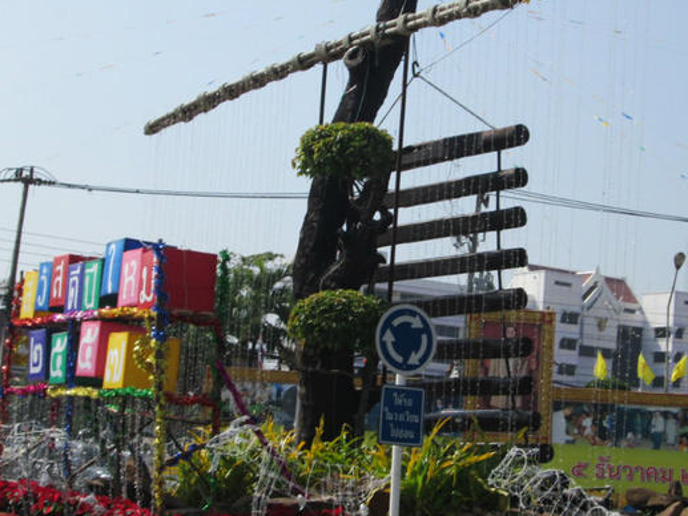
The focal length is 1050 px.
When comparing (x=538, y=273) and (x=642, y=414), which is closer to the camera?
(x=642, y=414)

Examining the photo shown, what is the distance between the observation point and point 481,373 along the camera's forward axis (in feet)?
69.2

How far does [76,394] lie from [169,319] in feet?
8.25

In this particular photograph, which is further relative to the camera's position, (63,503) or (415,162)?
(415,162)

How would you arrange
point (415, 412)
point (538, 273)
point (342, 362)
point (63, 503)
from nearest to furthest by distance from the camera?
1. point (415, 412)
2. point (63, 503)
3. point (342, 362)
4. point (538, 273)

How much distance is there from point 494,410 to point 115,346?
20.5 feet

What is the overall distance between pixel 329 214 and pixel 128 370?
182 inches

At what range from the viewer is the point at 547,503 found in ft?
44.4

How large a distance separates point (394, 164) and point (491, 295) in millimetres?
2455

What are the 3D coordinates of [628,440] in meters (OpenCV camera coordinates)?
(6.14, 3.94, 22.55)

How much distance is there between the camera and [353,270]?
619 inches

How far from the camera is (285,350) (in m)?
32.5

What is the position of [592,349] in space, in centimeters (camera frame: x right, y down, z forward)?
(1821, 667, 7661)

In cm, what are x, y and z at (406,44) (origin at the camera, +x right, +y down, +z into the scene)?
(91, -310, 1523)

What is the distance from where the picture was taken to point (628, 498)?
17.5m

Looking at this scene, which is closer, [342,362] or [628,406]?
[342,362]

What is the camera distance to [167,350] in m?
12.4

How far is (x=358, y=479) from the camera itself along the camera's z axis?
1104 centimetres

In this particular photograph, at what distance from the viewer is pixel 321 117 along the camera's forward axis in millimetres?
16621

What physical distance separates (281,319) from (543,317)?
539 inches

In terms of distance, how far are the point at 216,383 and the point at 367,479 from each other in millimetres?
2940

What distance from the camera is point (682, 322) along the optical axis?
251 feet

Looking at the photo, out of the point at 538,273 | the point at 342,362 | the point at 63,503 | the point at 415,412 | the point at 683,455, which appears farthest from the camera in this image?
the point at 538,273
